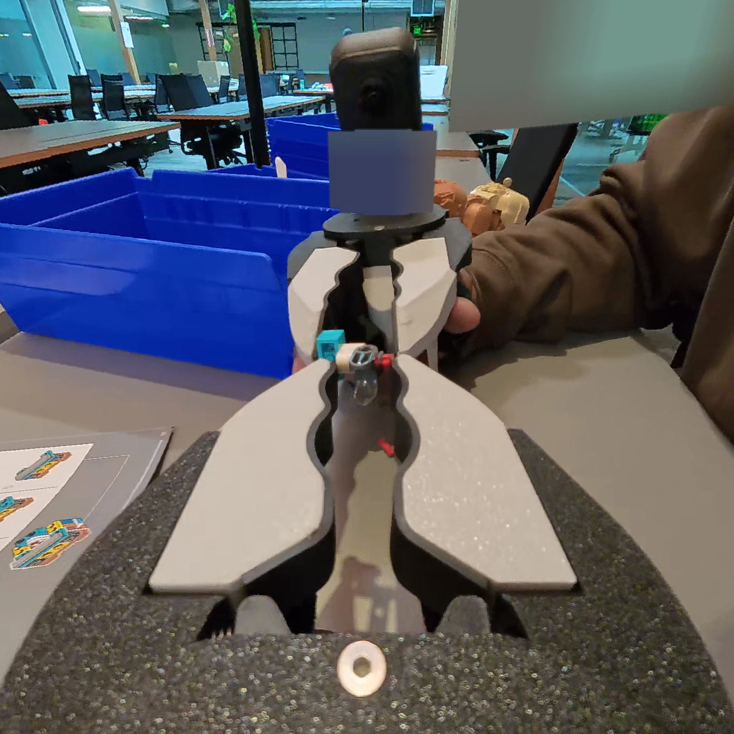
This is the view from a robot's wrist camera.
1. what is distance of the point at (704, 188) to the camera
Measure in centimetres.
29.3
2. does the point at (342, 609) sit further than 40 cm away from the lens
no
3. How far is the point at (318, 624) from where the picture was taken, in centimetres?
16.8
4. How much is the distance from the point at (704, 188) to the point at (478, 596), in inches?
14.0
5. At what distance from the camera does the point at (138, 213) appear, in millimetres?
479
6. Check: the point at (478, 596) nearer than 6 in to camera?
yes
